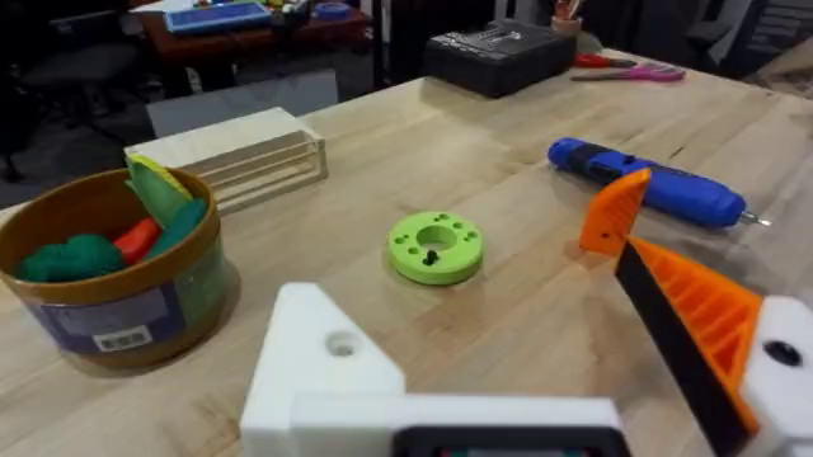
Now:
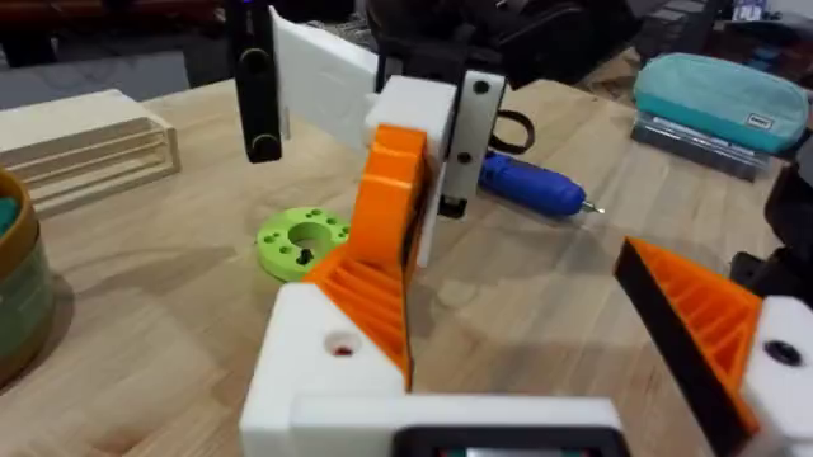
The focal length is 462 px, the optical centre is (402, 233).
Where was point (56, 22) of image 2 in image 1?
[237, 51]
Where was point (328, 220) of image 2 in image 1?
[454, 224]
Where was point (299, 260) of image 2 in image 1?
[425, 261]
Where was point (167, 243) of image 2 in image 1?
[313, 240]
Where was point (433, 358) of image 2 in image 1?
[554, 367]
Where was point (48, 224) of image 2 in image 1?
[226, 220]
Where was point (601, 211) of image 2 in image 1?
[765, 223]
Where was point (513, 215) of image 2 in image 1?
[655, 225]
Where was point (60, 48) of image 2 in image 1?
[238, 73]
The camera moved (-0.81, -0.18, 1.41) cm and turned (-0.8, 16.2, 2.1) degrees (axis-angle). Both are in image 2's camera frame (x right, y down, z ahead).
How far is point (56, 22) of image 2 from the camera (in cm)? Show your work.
In image 1: (237, 51)
Lens distortion: small
Corrected for the turn = (237, 51) rotated by (0.8, -16.2, -2.1) degrees = (58, 23)
Parallax in x = 58 - 56 = 2 px, too small to triangulate
Depth ~ 116.3 cm
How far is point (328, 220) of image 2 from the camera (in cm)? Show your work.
In image 1: (454, 224)
Lens distortion: small
Corrected for the turn = (454, 224) rotated by (0.8, -16.2, -2.1) degrees = (322, 218)
Parallax in x = 322 - 328 = -6 px, too small to triangulate
Depth ~ 43.1 cm
